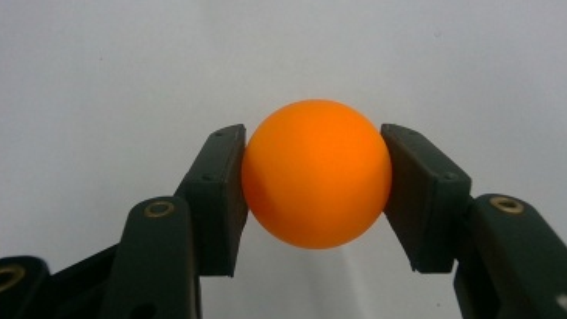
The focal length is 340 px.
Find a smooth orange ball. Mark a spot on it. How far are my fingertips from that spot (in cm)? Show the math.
Where the fingertips would meet: pixel (315, 179), depth ≈ 11.2 cm
Smooth orange ball: pixel (315, 163), depth ≈ 8.6 cm
Forward = object depth − fingertip depth = 8.6 − 11.2 = -2.6 cm
Right of the fingertips ≈ -0.2 cm
Down from the fingertips ≈ -0.5 cm
Total distance = √(forward² + right² + down²) = √((-2.6)² + (-0.2)² + (-0.5)²) = 2.7 cm
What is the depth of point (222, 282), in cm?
15.4
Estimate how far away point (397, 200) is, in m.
0.09
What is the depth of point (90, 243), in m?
0.16
